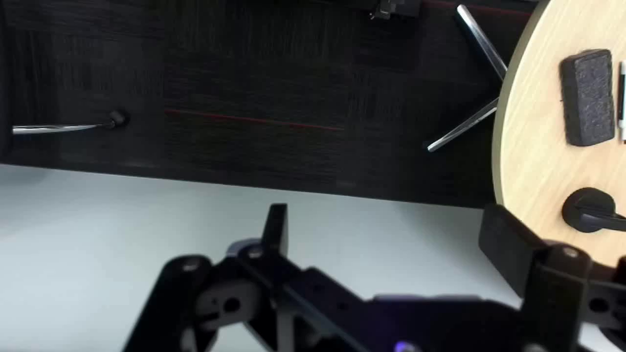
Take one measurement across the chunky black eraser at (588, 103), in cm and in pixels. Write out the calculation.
Actual span ≈ 12.7 cm
Edge pixels: (584, 51), (593, 145)
Apparent span = sqrt((593 - 584)^2 + (145 - 51)^2) = 94 px
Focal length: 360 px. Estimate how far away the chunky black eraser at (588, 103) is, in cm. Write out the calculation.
Depth = focal length * actual span / apparent span = 360 * 12.7 / 94 = 48.6 cm
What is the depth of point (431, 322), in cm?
8.8
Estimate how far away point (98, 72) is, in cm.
116.5
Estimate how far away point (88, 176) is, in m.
1.23
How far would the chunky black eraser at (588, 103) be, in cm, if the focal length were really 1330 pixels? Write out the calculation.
Depth = focal length * actual span / apparent span = 1330 * 12.7 / 94 = 179.7 cm
